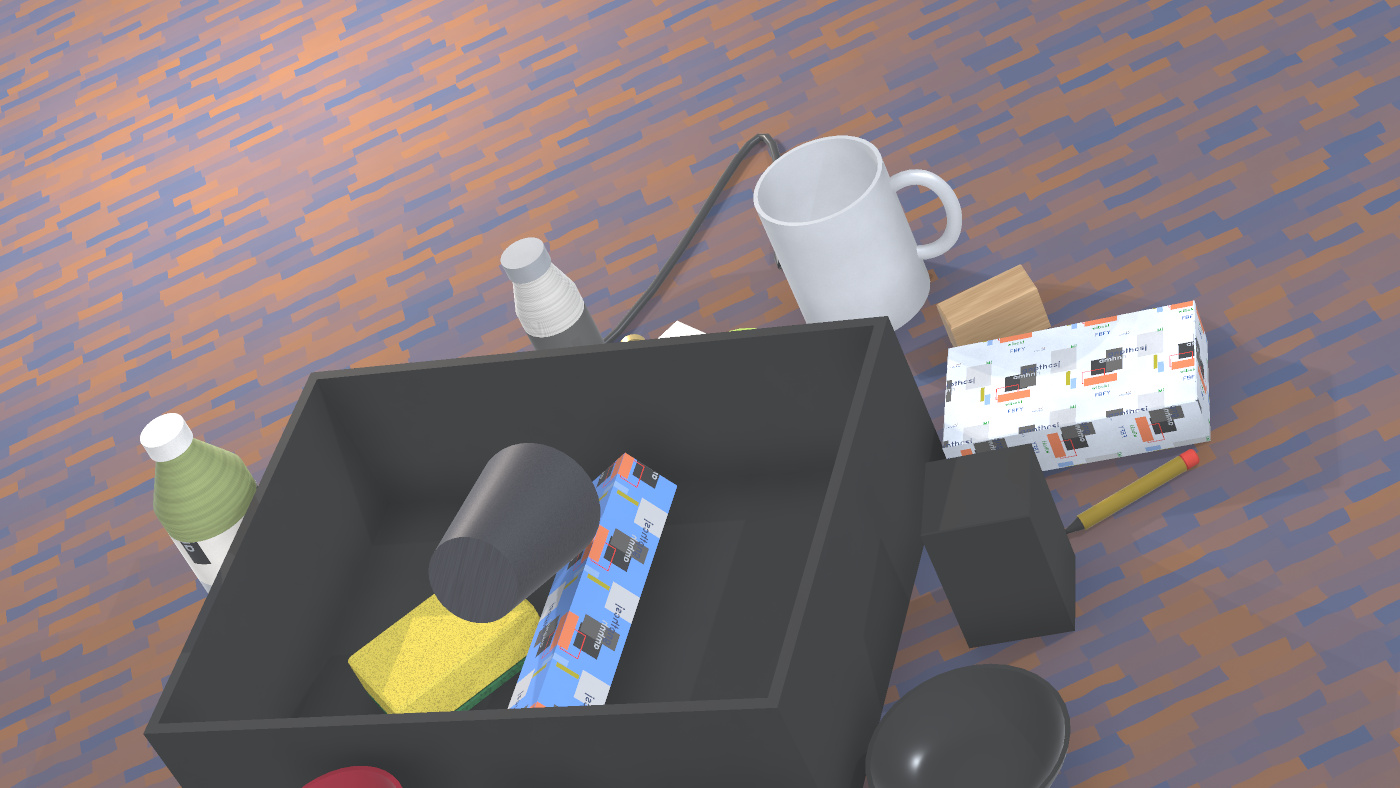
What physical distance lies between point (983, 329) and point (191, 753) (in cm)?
55.6

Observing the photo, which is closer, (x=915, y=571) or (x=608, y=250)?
(x=915, y=571)

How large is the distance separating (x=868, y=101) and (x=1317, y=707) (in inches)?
27.38

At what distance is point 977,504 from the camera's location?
1.643 metres

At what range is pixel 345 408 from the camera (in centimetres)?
192.1

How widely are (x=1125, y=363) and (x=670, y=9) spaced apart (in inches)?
26.07

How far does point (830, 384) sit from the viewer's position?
1796 millimetres

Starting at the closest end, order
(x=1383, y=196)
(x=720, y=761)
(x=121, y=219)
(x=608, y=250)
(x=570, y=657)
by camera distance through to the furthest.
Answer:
(x=720, y=761) → (x=570, y=657) → (x=1383, y=196) → (x=608, y=250) → (x=121, y=219)

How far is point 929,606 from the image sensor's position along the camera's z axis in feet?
5.703

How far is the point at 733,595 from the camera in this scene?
70.82 inches

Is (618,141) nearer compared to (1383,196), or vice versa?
(1383,196)

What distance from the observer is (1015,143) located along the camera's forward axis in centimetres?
203.1

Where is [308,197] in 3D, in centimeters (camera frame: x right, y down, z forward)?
(-30.4, -15.3, 229.4)

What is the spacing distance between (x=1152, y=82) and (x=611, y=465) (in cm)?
48.2

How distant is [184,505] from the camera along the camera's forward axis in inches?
72.65

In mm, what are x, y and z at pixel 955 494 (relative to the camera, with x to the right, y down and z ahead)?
(143, 56, 1655)

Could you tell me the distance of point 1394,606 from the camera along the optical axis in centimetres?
161.4
